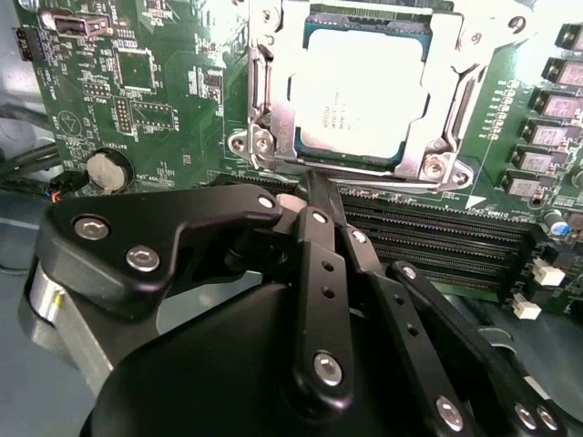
How far does the camera sit from the cpu near column 360, row 96? Measure in m. Number only. -> 0.130
Work out which of the socket near column 265, row 109 and the surface at column 419, row 44 is closer to the camera. -> surface at column 419, row 44
The surface at column 341, row 377 and the surface at column 529, row 328: which one is nearer to the camera? -> surface at column 341, row 377
Which is the more faraway one, the surface at column 522, row 145 or the surface at column 54, row 125? -> surface at column 54, row 125
I want the depth gap: how far behind the surface at column 215, row 382 is the surface at column 441, row 20? Measure in m. Number only. -> 0.055
